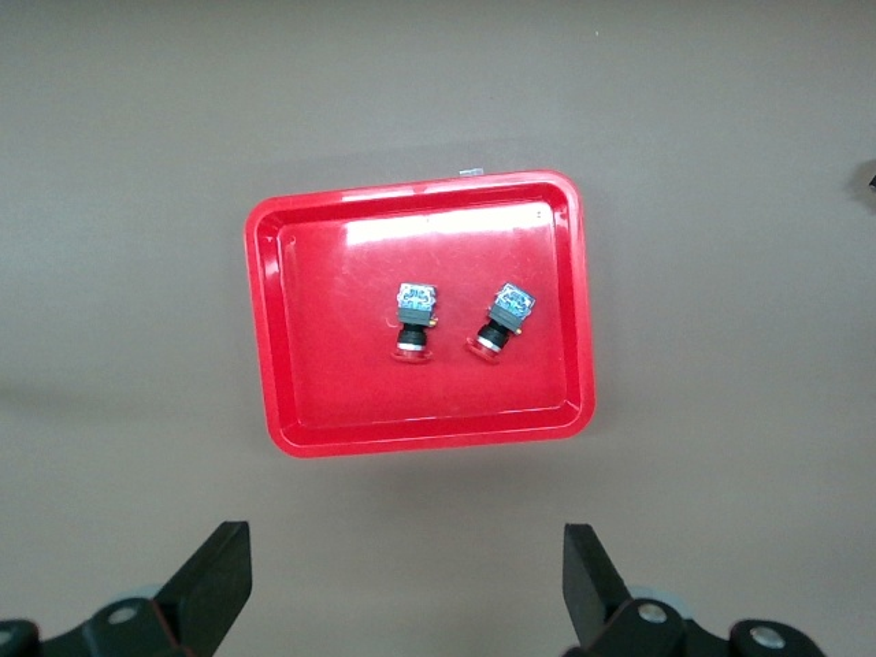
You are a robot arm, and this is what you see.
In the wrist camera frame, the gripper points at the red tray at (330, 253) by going up.
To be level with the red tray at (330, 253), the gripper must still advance 39.8 cm.
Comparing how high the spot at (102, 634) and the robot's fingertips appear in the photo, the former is lower.
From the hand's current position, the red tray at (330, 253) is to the left.
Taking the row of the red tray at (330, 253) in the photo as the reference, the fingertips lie below it.
